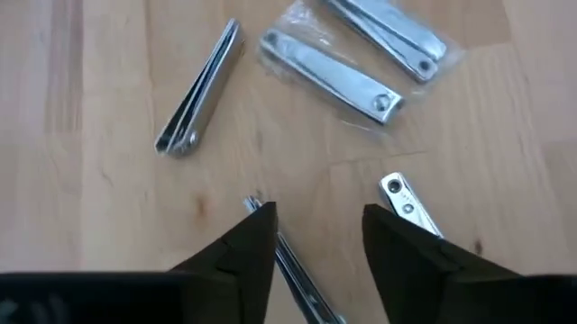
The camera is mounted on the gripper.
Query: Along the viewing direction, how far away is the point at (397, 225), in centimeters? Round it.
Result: about 8 centimeters
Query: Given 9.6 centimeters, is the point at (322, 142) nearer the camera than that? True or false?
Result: false
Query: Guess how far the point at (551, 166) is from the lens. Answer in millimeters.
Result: about 124 millimeters
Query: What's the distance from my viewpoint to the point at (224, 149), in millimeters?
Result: about 153 millimeters
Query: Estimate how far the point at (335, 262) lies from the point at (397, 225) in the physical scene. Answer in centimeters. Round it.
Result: about 6 centimeters
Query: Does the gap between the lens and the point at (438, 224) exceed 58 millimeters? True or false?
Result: true
